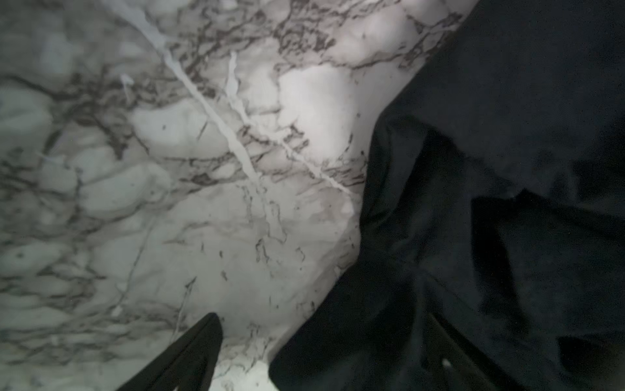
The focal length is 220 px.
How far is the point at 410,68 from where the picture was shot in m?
0.10

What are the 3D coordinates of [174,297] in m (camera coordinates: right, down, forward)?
(-0.064, 0.041, 0.097)

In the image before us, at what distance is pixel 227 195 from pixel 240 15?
0.229 ft

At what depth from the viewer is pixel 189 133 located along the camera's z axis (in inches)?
3.60

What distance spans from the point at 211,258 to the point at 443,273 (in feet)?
0.37

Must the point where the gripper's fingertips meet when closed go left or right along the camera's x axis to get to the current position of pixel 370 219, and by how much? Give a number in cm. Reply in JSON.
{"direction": "right", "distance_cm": 2.4}

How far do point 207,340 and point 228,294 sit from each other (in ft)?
0.06

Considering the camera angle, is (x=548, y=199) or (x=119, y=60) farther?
(x=548, y=199)

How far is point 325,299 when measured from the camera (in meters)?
0.11

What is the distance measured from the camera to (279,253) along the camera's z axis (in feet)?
0.33

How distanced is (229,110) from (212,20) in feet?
0.11

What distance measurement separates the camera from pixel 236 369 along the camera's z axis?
0.10m

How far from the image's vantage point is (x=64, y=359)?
0.304 ft

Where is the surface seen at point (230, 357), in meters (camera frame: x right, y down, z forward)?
(-0.042, 0.069, 0.102)

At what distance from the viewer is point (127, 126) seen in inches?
3.47

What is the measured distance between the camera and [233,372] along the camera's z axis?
0.338 feet

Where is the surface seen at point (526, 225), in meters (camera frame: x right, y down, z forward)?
(0.104, 0.012, 0.110)

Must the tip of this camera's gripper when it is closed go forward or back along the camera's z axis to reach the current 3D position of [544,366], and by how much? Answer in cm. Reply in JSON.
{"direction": "forward", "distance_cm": 2.8}

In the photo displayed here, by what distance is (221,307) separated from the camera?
3.92 inches

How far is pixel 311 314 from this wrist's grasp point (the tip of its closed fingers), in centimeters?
1.1

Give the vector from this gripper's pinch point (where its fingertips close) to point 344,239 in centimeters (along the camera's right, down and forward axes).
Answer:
(1.2, -3.2, 1.0)

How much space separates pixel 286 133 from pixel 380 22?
0.207 feet
